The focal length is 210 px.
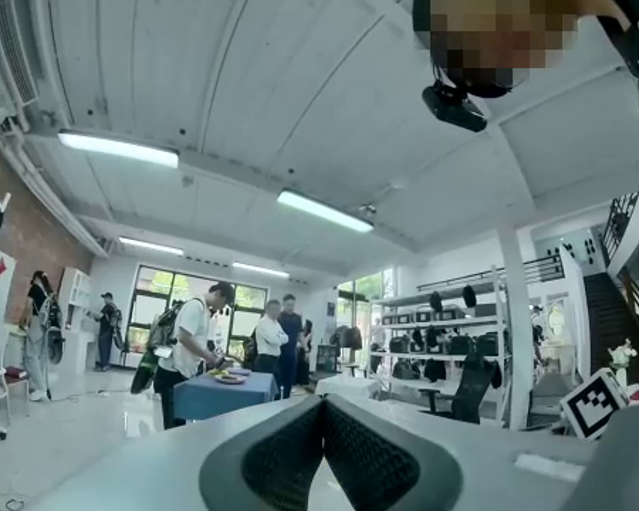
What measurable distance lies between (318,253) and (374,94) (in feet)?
10.548

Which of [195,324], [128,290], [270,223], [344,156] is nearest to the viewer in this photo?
[195,324]

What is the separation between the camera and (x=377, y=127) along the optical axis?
1.734 metres

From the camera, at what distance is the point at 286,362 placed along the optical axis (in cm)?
292.0

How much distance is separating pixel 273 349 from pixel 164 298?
3792mm

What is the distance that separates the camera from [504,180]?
6.427ft

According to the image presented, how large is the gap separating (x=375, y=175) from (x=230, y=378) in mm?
2434

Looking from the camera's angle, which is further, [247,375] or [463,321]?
[463,321]

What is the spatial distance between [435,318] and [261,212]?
9.434 ft

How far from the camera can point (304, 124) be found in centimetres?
177.4

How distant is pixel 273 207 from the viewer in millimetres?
2996

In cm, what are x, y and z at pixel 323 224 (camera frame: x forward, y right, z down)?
(334.2, 5.4, -47.9)

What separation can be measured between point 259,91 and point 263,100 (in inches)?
3.19

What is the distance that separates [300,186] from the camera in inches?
101.15

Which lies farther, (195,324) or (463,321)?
(463,321)

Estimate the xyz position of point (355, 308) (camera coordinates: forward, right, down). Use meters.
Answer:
(6.771, 1.190, 1.738)

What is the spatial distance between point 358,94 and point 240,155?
4.277 feet

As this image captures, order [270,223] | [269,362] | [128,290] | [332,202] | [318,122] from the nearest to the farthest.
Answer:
[318,122] < [269,362] < [332,202] < [270,223] < [128,290]

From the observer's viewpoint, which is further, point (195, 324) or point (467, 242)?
point (467, 242)

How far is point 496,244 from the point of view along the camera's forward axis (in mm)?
5923

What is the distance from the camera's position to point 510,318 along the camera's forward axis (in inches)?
79.11

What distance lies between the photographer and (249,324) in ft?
17.038

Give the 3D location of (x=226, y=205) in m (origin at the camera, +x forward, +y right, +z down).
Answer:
(2.950, -1.330, -0.745)
